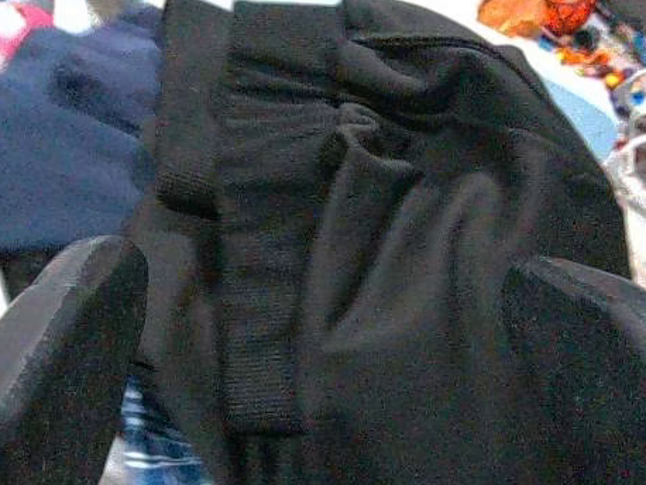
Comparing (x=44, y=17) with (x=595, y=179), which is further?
(x=44, y=17)

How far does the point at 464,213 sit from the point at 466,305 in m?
0.04

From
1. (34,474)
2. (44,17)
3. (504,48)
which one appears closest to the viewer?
(34,474)

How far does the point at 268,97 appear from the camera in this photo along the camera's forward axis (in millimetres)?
252

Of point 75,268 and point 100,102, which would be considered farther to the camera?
point 100,102

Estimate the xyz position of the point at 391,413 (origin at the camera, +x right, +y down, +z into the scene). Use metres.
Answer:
(0.023, 0.059, 0.199)

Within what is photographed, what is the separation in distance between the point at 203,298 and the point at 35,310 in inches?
6.36

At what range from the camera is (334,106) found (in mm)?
248

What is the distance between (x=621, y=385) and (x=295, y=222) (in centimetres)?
16.1

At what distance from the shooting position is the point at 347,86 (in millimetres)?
247

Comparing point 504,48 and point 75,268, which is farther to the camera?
point 504,48

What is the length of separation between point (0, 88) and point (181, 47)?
0.10m

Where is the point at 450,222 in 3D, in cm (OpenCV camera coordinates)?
(4.8, -0.8, 22.1)

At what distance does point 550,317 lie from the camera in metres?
0.09

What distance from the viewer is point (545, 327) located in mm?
90

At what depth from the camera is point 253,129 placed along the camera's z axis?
241mm

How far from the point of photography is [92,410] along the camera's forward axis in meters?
0.07

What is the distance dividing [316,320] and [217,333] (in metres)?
0.04

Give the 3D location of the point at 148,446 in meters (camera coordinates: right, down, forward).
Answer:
(-0.069, 0.081, 0.223)

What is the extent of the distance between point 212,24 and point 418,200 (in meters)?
0.18

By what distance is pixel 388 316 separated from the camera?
0.21 meters

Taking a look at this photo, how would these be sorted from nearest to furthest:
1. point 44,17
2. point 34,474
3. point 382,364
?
point 34,474, point 382,364, point 44,17

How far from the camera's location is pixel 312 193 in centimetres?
22.4
